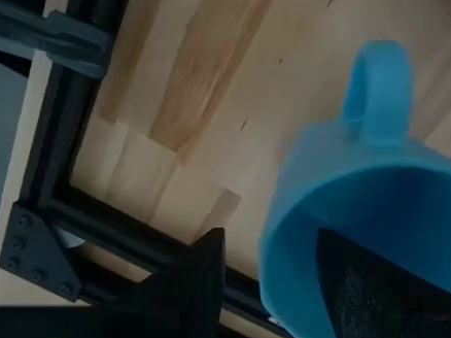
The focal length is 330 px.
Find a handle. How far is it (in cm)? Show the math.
Pixel: (378, 98)
Edges: (371, 143), (390, 40)
Apparent size = √((390 − 371)² + (143 − 40)²) = 105 px
Actual size ≈ 2.8 cm
Distance from the camera = focal length × actual size ÷ apparent size = 330 × 2.8 ÷ 105 = 8.8 cm
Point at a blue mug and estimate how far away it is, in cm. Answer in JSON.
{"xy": [369, 186], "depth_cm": 15.7}
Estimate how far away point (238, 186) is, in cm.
19.1
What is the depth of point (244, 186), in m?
0.19
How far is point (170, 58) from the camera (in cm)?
16.7
